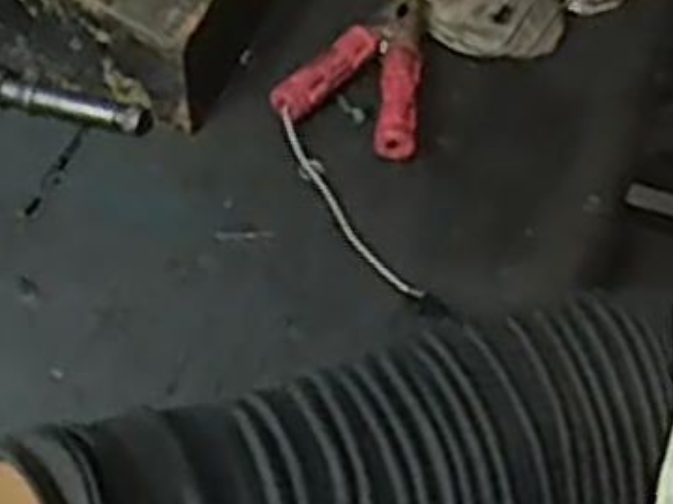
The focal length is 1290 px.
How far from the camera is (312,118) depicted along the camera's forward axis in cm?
72.3

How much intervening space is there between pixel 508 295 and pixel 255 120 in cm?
17.2

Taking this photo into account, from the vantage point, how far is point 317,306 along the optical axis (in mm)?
664

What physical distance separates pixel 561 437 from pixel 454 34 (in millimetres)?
451

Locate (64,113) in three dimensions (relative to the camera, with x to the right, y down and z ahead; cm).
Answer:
(-15.6, -7.9, 72.7)

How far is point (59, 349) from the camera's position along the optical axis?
0.646 metres

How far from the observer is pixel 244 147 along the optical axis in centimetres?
71.6

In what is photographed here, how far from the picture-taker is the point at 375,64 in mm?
742

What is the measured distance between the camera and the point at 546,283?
0.688m

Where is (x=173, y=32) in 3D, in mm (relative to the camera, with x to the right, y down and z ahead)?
(-87, -116, 673)

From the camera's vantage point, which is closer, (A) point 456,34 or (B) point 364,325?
(B) point 364,325

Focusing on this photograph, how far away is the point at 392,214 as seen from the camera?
699 millimetres

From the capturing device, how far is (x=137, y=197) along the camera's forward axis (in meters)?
0.698

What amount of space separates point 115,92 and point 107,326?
14.5 centimetres

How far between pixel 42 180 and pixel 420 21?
0.242m

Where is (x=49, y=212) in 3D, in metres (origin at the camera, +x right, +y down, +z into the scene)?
(-0.157, -0.021, 0.693)

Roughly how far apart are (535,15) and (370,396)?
1.550ft

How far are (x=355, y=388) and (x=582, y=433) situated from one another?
0.064m

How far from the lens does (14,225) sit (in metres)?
0.689
